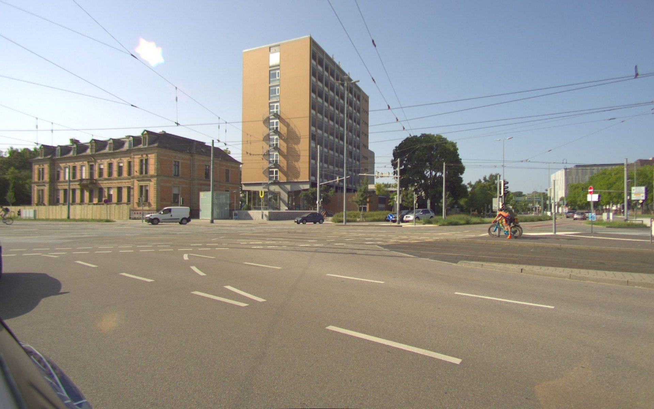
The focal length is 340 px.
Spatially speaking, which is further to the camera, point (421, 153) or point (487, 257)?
point (421, 153)

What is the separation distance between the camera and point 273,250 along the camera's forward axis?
1337cm

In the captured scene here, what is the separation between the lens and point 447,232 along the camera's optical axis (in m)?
25.3

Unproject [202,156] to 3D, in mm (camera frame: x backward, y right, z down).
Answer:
(-59738, -20999, -7921)

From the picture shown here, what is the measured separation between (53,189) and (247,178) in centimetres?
3728

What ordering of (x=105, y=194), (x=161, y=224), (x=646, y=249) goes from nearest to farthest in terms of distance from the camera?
(x=646, y=249) < (x=161, y=224) < (x=105, y=194)

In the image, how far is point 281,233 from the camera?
22880 millimetres

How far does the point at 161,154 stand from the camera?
53.4 meters

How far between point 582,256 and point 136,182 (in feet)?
190

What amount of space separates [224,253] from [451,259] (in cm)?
770

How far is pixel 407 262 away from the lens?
33.7ft

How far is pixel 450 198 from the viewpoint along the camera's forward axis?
67.3 metres

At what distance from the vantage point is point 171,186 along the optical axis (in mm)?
55068

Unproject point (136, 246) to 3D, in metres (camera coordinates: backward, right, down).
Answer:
(-14.50, -7.91, 1.79)

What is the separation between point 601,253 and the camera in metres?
13.2

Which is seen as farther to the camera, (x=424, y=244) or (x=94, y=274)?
(x=424, y=244)

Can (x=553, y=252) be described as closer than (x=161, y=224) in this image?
Yes

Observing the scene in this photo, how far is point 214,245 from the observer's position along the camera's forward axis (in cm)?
1520

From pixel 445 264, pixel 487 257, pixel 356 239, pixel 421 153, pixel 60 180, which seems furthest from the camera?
pixel 421 153

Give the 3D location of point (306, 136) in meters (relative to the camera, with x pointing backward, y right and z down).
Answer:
(-73.19, -3.40, -14.06)

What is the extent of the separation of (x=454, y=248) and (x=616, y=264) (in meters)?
5.26

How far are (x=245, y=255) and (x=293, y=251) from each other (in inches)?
88.4

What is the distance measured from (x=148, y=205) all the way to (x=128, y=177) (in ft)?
25.2
